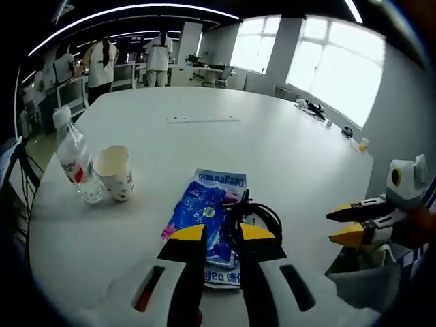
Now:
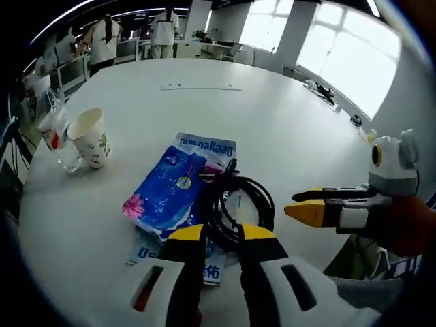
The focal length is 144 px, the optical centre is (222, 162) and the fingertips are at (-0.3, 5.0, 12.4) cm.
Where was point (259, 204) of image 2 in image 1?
[269, 223]
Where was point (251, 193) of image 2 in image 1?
[261, 215]
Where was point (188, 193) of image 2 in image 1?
[214, 220]
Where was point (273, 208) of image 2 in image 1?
[280, 225]
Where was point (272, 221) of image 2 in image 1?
[280, 236]
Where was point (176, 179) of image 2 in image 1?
[202, 209]
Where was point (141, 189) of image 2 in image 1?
[174, 220]
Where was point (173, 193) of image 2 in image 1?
[201, 221]
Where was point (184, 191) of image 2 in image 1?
[210, 218]
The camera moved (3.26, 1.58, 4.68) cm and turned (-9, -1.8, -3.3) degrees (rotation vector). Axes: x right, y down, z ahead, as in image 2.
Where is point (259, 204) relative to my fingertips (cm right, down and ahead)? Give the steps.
Match in image 1: (269, 223)
Lens distortion: too large to triangulate
Estimated depth ≈ 19.7 cm
Right of the camera ≈ 5.3 cm
Down from the camera ≈ 6.1 cm
Offset = (right, down, depth) − fingertips = (5.3, 6.1, 19.7) − (-0.3, 5.0, 12.4) = (5.6, 1.1, 7.3) cm
Would the fingertips close on that exact spot? no
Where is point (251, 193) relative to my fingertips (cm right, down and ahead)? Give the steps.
Match in image 1: (261, 215)
Lens distortion: too large to triangulate
Estimated depth ≈ 20.3 cm
Right of the camera = (x − centre x) × depth ÷ focal length = (251 − 222) × 20.3 ÷ 144 = 4.1 cm
Down from the camera = (y − centre y) × depth ÷ focal length = (193 − 162) × 20.3 ÷ 144 = 4.4 cm
Offset = (right, down, depth) − fingertips = (4.1, 4.4, 20.3) − (-0.3, 5.0, 12.4) = (4.4, -0.6, 7.9) cm
Would the fingertips close on that exact spot? no
